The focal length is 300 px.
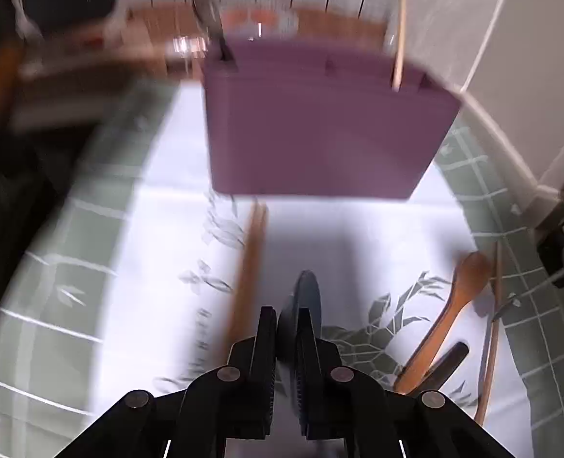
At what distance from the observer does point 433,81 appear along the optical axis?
0.672 ft

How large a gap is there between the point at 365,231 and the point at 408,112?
9.7 centimetres

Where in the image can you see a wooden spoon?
[451, 315]

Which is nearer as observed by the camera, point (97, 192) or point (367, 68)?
point (97, 192)

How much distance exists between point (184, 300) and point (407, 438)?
148 mm

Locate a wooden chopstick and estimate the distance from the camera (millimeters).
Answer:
[400, 30], 205 millimeters

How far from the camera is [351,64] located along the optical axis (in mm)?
220

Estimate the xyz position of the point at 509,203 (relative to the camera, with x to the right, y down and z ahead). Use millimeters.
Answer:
(247, -29, 255)

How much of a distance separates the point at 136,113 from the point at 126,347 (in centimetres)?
24.0

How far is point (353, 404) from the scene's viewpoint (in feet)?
0.21

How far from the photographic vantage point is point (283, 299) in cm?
18.5

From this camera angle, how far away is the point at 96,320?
0.15 m

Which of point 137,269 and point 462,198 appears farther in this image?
point 462,198

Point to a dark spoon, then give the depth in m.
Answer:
[305, 296], 0.123 m

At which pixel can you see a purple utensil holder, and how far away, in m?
(320, 131), 0.189 m

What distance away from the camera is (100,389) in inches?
5.04

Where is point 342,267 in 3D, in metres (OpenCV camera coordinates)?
(0.043, 0.027, 0.205)

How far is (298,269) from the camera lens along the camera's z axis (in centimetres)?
19.9

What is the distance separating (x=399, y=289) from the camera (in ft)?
0.65

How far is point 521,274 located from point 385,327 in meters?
0.17

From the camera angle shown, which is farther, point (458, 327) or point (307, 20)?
point (307, 20)
